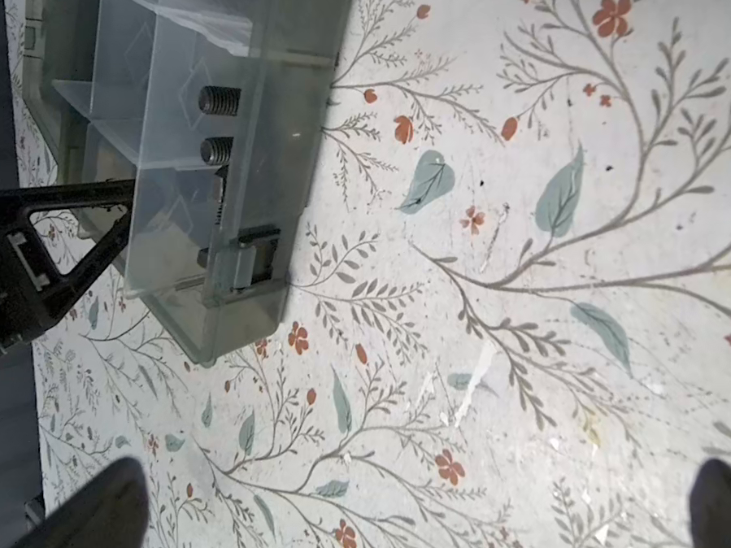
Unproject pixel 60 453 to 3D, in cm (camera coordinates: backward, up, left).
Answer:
(-62.3, -16.1, 30.1)

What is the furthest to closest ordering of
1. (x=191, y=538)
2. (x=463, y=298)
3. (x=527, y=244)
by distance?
1. (x=191, y=538)
2. (x=463, y=298)
3. (x=527, y=244)

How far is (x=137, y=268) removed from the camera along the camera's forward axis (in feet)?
1.000

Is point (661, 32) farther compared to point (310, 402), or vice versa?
point (310, 402)

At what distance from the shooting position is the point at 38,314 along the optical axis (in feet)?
0.897

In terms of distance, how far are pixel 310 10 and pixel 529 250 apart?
0.430ft

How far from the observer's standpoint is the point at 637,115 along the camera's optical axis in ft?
0.533

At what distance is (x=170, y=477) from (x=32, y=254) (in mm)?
224

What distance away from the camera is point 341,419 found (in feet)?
0.972

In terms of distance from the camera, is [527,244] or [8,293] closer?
[527,244]

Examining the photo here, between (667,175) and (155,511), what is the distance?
0.447m

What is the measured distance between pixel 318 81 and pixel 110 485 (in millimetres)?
193

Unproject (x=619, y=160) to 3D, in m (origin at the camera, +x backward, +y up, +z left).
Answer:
(-0.170, 0.035, -0.084)

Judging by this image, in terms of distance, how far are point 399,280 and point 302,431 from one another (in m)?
0.114

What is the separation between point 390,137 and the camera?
238mm

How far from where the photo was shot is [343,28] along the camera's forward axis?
0.242 metres

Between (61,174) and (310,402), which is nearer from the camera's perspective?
(310,402)

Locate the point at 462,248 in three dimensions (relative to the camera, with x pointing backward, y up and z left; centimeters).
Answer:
(-22.2, 1.1, -4.0)

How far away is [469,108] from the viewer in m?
0.207

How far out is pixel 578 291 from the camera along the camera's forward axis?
0.190 meters

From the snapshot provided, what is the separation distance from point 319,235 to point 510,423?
4.92 inches

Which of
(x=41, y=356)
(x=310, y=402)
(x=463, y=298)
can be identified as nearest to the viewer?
(x=463, y=298)

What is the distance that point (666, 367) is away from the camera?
17.4 centimetres
